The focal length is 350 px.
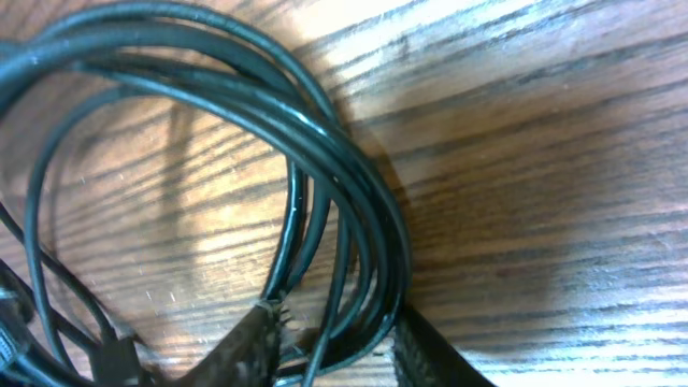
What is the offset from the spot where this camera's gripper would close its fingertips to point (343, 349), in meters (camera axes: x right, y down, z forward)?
(0.001, 0.011, 0.006)

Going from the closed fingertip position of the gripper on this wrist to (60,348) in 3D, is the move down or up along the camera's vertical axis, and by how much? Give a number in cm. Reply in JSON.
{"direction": "down", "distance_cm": 3.1}

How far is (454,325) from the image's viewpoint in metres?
0.091

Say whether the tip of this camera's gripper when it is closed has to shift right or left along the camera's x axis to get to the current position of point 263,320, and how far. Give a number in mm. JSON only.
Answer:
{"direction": "left", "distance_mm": 17}

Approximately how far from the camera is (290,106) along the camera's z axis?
80 mm

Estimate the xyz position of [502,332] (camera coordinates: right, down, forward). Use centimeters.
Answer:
(4.1, 3.5, 8.7)

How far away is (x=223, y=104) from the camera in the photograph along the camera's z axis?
0.081 metres

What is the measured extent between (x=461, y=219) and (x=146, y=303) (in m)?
0.124

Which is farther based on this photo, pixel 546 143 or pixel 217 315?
pixel 217 315

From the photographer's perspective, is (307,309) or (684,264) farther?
(307,309)

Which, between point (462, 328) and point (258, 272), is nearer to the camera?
point (462, 328)

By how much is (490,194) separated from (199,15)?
86 mm

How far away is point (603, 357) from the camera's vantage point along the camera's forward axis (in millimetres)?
80

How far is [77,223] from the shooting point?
0.460ft

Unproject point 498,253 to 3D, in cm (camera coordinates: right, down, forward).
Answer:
(3.7, 1.5, 8.3)

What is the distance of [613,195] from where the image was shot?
7.1cm

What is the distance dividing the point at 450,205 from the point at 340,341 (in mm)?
51

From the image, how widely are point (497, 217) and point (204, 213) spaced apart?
0.285 ft

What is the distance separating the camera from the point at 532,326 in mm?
84

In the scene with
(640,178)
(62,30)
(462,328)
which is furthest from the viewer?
(62,30)

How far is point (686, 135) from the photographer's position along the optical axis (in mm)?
65

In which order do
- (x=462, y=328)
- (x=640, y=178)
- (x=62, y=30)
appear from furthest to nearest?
(x=62, y=30) → (x=462, y=328) → (x=640, y=178)

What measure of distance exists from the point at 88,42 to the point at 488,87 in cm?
10.1

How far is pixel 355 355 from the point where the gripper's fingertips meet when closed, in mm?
13

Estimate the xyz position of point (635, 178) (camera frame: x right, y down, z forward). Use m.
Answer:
(0.059, -0.003, 0.069)

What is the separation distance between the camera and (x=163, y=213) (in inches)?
4.74

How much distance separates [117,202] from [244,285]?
0.193 feet
